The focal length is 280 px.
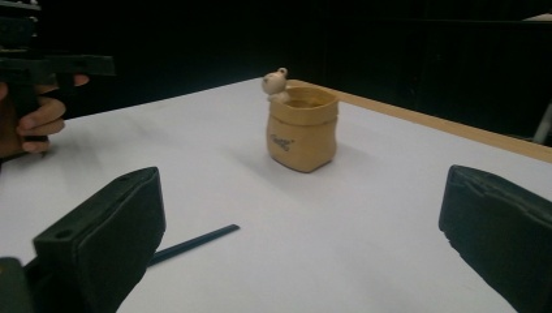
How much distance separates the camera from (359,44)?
5.008 ft

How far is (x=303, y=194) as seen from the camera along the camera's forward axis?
0.944 ft

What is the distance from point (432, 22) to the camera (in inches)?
41.50

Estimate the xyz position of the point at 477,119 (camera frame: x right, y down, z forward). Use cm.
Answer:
(134.6, -24.6, 187.6)

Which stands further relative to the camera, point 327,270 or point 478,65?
point 478,65

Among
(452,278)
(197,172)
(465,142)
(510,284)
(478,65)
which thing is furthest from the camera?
(478,65)

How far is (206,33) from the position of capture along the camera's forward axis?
925mm

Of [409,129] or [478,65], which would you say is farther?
[478,65]

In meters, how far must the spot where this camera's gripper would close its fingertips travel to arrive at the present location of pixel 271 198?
0.176

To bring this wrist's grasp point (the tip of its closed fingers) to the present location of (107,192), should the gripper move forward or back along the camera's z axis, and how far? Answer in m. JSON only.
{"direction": "back", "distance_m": 0.041}

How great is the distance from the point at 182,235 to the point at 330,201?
5.47 inches

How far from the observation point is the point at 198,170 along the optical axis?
335mm

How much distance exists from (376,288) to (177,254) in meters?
0.151

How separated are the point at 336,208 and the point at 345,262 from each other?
0.063m

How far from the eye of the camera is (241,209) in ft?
0.888

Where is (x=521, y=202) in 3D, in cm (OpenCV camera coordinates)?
(5.6, 1.1, 6.4)

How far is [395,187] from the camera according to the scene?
0.960 ft

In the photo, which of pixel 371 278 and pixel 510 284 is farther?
pixel 371 278

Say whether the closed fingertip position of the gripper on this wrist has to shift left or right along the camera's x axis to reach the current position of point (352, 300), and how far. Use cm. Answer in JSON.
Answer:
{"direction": "right", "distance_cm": 4.1}

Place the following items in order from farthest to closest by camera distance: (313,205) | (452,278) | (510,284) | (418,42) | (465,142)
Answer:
(418,42), (465,142), (313,205), (452,278), (510,284)

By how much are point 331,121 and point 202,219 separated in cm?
16.4

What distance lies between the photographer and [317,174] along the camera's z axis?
0.321 meters

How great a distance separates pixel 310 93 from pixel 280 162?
0.091 m

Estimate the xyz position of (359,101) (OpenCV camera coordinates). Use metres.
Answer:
(0.175, -0.114, 0.587)

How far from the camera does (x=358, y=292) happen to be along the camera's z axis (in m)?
0.190

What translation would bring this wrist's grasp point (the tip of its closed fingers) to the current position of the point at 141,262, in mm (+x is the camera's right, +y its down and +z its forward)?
(-44, 21, -39)

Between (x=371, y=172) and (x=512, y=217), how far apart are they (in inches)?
10.19
